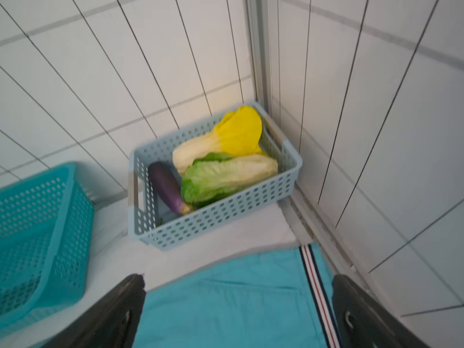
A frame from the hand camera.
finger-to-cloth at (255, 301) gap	23.5 cm.
